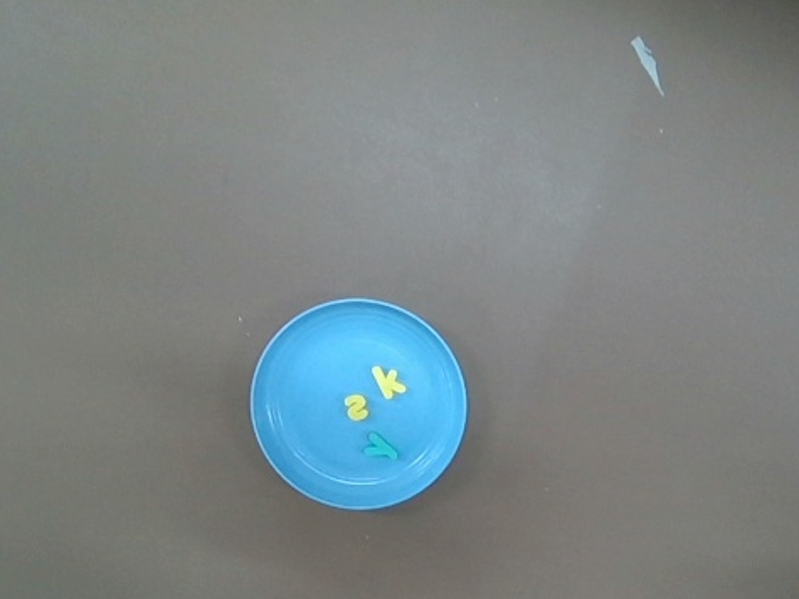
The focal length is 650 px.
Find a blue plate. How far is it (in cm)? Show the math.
Pixel: (360, 389)
Edge pixels: (251, 404), (466, 404)
Apparent size = 466 - 251 = 215 px
Actual size ≈ 19.8 cm
Depth = focal length × actual size / apparent size = 650 × 19.8 / 215 = 59.9 cm
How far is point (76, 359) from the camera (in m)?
0.616
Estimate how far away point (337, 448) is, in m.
0.623
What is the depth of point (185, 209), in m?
0.593
